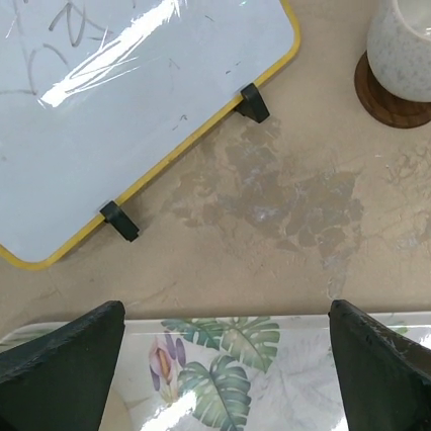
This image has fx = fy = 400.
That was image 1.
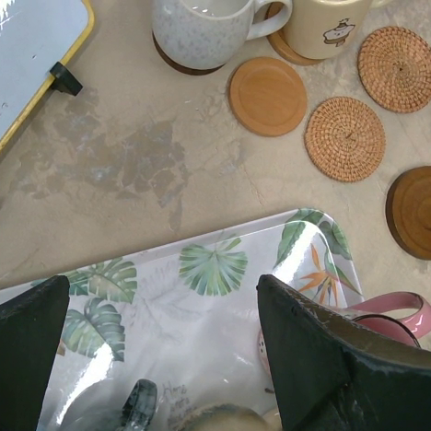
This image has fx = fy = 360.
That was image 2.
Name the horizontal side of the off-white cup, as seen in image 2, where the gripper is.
left
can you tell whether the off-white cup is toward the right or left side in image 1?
right
